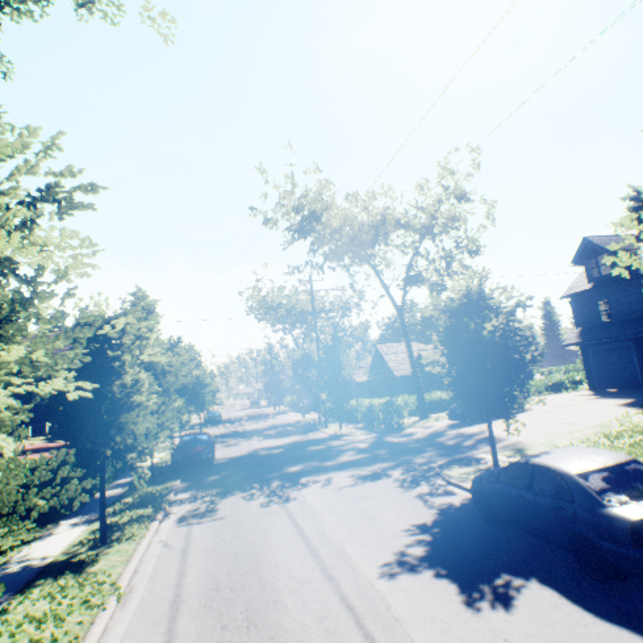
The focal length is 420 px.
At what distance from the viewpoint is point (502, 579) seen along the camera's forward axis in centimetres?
712

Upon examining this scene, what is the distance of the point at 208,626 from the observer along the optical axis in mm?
6595

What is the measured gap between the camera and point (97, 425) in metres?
9.89

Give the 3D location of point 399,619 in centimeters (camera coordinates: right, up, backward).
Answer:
(112, -432, -624)

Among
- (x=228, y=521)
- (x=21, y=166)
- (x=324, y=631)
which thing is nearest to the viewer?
(x=21, y=166)

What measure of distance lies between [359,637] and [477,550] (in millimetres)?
3465

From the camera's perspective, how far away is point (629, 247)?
28.1 meters

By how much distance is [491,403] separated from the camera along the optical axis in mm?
11739

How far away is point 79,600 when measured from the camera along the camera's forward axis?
7697 mm

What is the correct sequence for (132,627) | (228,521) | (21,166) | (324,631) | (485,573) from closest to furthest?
(21,166), (324,631), (132,627), (485,573), (228,521)

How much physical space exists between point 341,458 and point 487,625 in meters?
13.9

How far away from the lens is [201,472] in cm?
1990

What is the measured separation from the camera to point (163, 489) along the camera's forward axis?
16.4 metres

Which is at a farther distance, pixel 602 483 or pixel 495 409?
pixel 495 409

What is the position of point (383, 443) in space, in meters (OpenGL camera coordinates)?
(3.20, -6.37, -22.21)

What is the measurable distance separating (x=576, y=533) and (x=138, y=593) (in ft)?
25.7

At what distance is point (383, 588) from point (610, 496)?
394 centimetres

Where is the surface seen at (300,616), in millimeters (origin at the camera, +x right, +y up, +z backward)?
(-334, -4541, -6617)

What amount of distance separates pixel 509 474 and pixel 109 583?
8.25 meters

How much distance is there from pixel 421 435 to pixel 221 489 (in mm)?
12278

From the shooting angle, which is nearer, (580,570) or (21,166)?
(21,166)

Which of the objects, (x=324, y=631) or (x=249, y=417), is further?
(x=249, y=417)

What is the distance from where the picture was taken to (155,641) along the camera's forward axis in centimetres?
636
